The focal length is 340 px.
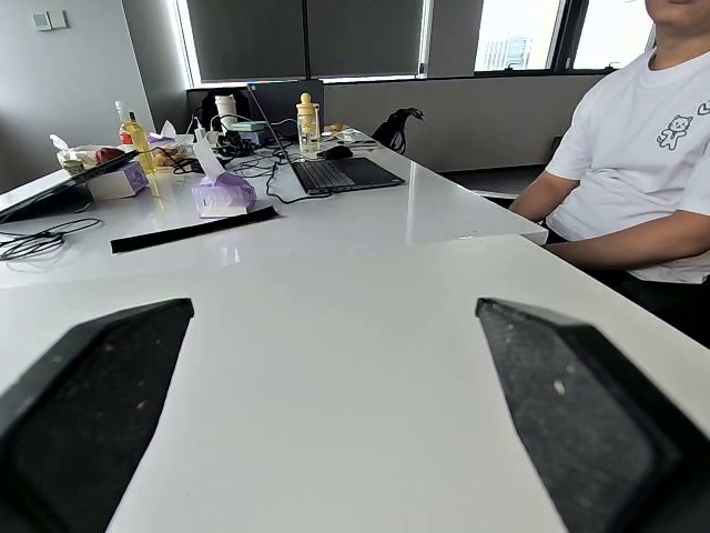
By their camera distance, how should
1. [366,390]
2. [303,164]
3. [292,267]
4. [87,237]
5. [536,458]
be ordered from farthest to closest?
1. [303,164]
2. [87,237]
3. [292,267]
4. [366,390]
5. [536,458]

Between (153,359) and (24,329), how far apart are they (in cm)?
42.6

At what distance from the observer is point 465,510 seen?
7.85 inches

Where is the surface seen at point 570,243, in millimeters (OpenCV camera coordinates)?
(494, -94, 732)

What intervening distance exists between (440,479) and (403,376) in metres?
0.09

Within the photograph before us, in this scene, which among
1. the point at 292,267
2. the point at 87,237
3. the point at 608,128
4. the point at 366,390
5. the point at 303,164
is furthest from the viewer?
the point at 303,164

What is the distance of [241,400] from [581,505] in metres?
0.26

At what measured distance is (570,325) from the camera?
68 millimetres

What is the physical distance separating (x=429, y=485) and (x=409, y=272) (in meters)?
0.28

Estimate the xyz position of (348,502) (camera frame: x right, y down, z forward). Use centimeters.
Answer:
(0.3, 13.1, 20.6)

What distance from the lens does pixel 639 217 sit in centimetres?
69.4

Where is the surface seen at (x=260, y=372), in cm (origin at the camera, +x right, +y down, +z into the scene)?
(-7.5, 7.6, 30.1)

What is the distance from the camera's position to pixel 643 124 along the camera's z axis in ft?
2.14

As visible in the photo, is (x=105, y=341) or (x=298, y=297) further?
(x=298, y=297)

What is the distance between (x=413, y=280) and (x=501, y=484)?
25.5 cm

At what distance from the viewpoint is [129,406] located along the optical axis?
7.0 cm

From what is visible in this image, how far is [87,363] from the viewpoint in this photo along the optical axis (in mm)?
58

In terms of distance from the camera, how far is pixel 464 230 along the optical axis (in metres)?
0.57

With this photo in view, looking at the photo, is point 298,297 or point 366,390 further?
point 298,297

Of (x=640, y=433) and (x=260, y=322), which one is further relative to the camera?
(x=260, y=322)

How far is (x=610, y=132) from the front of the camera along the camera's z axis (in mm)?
734

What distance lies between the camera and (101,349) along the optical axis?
2.41 inches

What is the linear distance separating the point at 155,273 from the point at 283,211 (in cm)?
28.5
